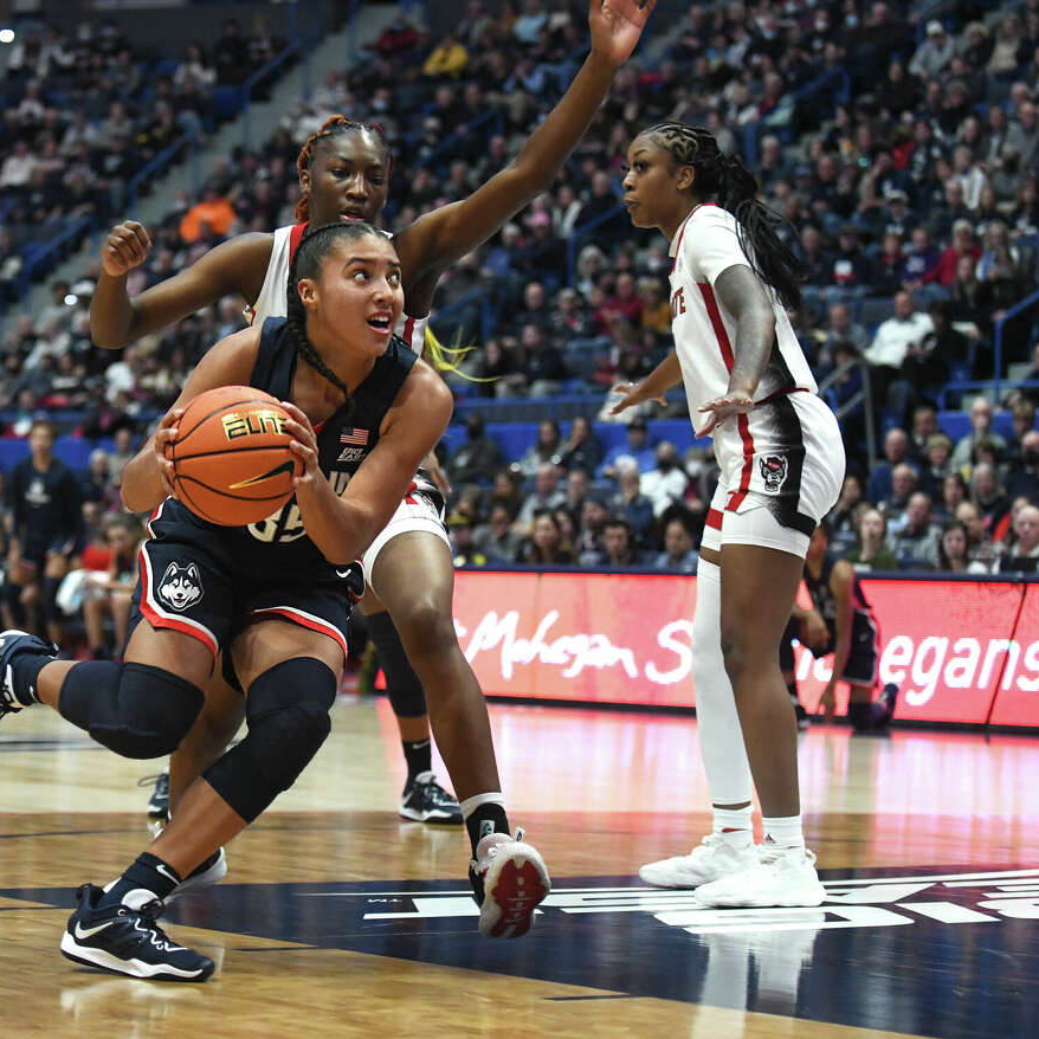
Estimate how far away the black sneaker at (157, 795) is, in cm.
619.1
